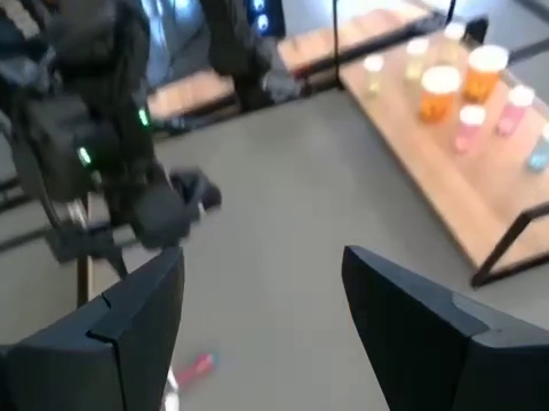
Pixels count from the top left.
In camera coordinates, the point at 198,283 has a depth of 0.547 m.
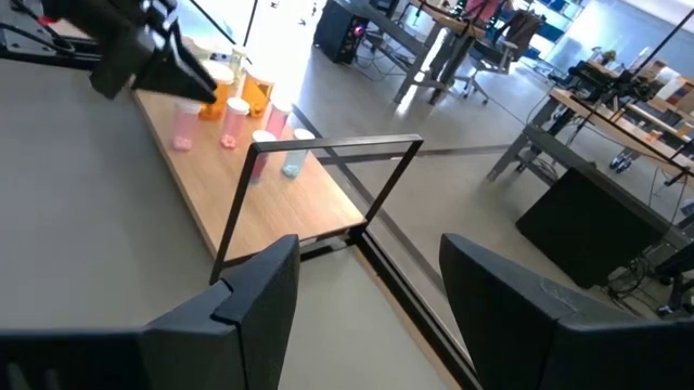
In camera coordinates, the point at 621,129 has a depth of 2.322 m.
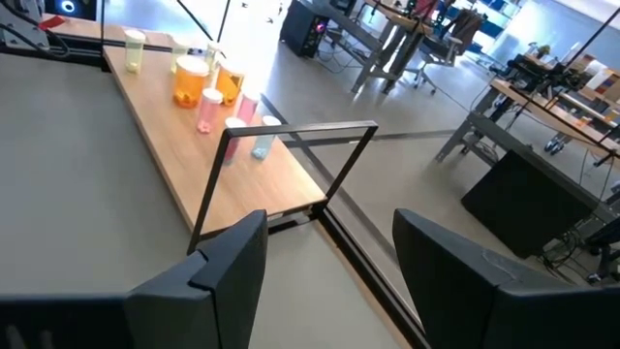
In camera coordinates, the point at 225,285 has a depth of 0.066 m.
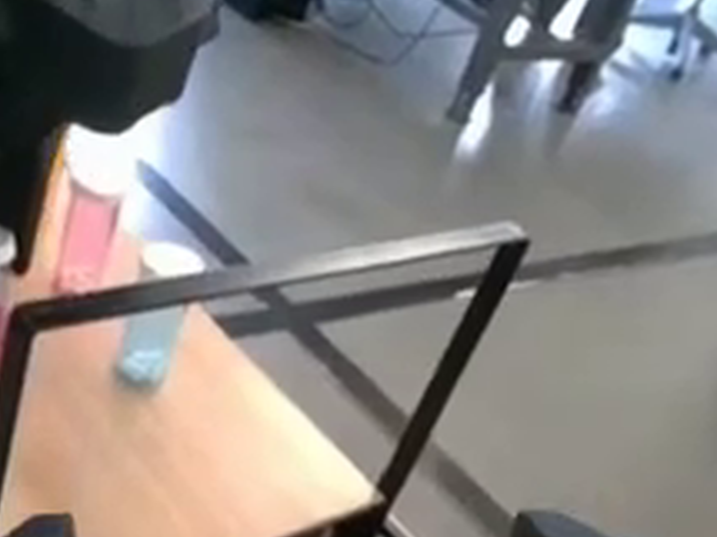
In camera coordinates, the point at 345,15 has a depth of 3.883 m.
